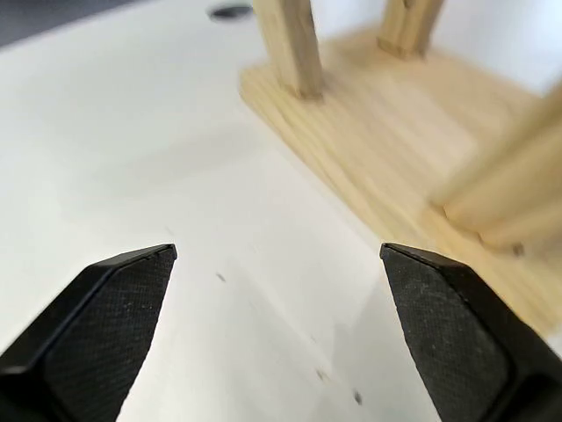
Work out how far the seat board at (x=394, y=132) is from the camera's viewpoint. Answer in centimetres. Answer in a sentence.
In this image, the depth of the seat board at (x=394, y=132) is roughly 20.3 centimetres.
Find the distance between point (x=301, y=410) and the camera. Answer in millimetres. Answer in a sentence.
From the lens, point (x=301, y=410) is about 117 millimetres away.
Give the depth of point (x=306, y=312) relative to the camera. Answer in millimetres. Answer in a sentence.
From the viewpoint of this photo, point (x=306, y=312) is 138 millimetres away.
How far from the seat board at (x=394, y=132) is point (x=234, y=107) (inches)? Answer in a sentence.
The 3D distance between point (x=234, y=107) and the seat board at (x=394, y=132) comes to 5.5 inches.
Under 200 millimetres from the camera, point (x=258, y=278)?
yes
